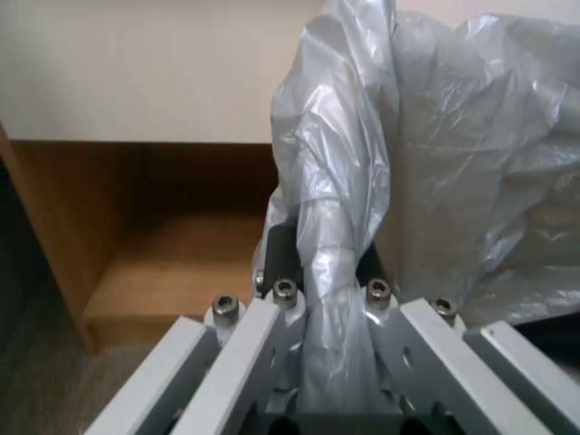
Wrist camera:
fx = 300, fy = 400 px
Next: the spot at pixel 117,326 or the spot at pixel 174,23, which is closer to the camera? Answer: The spot at pixel 174,23.
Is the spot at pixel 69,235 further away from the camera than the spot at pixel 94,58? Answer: Yes.
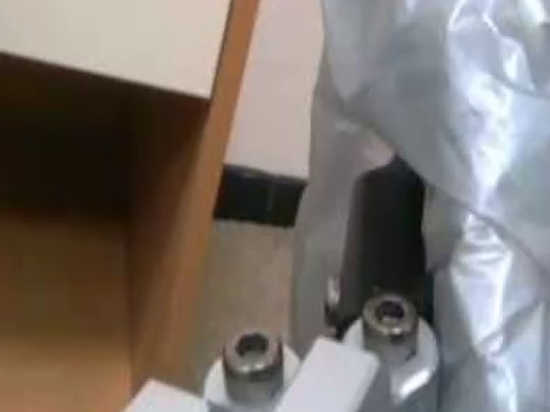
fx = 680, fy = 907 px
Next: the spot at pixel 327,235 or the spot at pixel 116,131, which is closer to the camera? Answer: The spot at pixel 327,235.
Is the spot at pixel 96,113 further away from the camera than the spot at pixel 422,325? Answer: Yes.
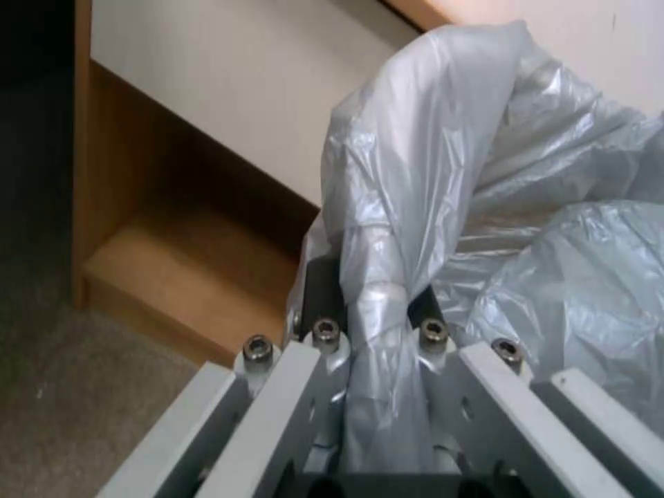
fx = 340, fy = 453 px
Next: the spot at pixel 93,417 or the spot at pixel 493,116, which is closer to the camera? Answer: The spot at pixel 493,116.
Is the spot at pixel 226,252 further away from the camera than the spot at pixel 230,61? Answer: Yes.
